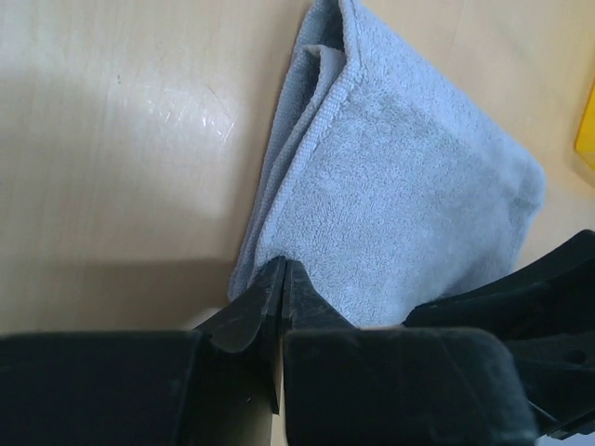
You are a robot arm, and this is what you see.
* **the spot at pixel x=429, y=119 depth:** 176 mm
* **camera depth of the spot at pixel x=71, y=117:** 94 mm
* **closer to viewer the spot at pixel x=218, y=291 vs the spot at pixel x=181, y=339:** the spot at pixel x=181, y=339
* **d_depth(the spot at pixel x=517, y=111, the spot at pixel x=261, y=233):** 141 mm
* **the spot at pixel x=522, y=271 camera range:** 217 mm
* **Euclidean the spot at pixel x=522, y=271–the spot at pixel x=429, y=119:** 115 mm
